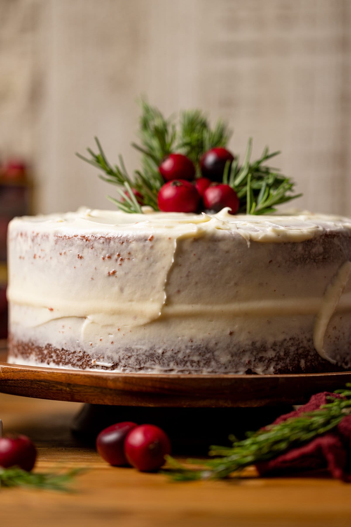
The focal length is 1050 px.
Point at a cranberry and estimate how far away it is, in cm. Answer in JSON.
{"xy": [146, 447], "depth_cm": 41.9}
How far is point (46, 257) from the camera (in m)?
0.476
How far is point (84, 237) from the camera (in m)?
0.461
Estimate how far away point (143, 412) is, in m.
0.486
